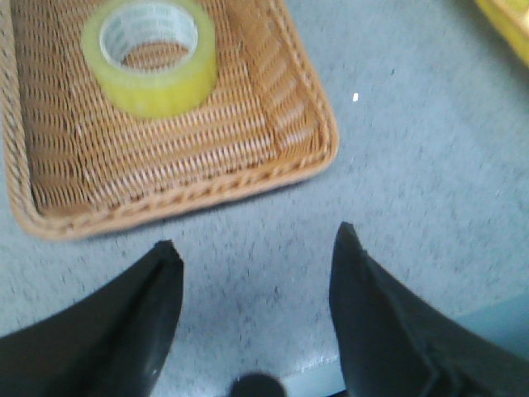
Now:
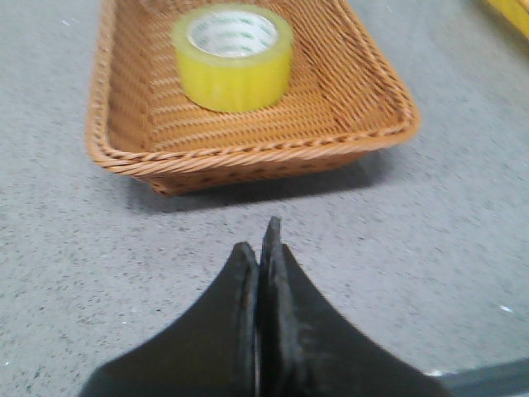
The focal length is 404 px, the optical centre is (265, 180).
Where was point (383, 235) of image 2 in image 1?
[308, 238]
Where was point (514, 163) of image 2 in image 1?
[429, 147]
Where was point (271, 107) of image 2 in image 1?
[201, 107]
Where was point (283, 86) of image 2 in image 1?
[211, 83]
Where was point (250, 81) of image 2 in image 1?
[174, 92]
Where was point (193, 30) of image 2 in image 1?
[107, 32]
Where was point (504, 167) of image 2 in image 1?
[419, 152]
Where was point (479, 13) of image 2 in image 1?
out of view
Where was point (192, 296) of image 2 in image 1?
hidden
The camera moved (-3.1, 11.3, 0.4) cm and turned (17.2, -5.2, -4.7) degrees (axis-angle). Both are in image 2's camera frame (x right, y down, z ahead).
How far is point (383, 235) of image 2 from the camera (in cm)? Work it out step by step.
Match in image 1: (308, 238)
Lens distortion: small
Without the rotation = (308, 238) rotated by (-17.2, 5.2, 4.7) degrees = (341, 379)
Shift in y = 379 - 235 = 144 px
Pixels from centre = 379 - 180 = 199 px
Depth = (focal length * move down - pixels from centre * move ahead) / shift = (404 * 11.3 - 199 * 0.4) / 144 = (4565.2 - 79.6) / 144 = 4485.6 / 144 = 31.2 cm
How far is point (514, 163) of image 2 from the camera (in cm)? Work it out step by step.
Match in image 1: (429, 147)
Lens distortion: small
Without the rotation = (429, 147) rotated by (-17.2, 5.2, 4.7) degrees = (476, 287)
Shift in y = 287 - 163 = 124 px
Pixels from centre = 287 - 180 = 107 px
Depth = (focal length * move down - pixels from centre * move ahead) / shift = (404 * 11.3 - 107 * 0.4) / 124 = (4565.2 - 42.8) / 124 = 4522.4 / 124 = 36.5 cm
